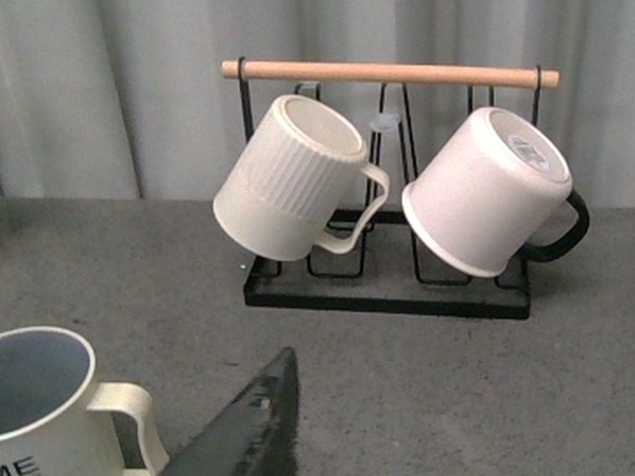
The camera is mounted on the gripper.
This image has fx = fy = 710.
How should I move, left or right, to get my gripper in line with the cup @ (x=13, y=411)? Easy: left.
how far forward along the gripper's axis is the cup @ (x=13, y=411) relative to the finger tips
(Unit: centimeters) 19.8 centimeters ahead.
